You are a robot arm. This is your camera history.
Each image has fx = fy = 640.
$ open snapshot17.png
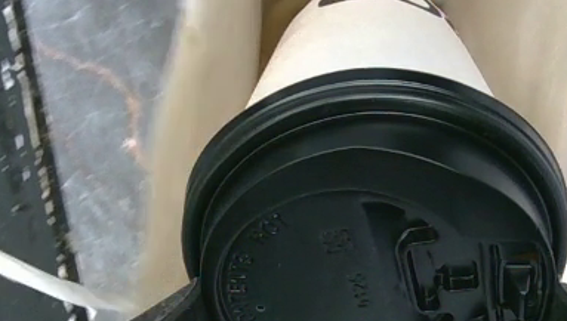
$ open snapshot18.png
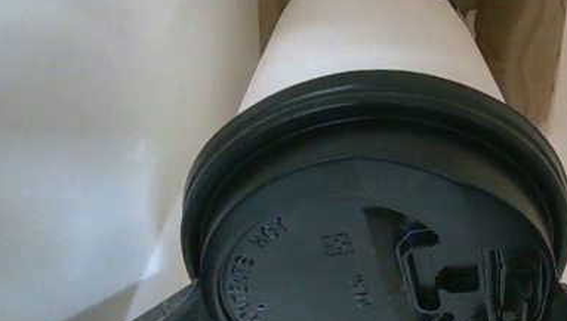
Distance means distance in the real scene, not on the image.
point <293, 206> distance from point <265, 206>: 0.005 m
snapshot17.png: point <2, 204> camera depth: 0.407 m
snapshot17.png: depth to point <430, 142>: 0.120 m
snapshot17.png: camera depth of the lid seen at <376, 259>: 0.130 m
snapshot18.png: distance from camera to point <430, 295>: 0.131 m
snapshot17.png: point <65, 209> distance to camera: 0.416 m
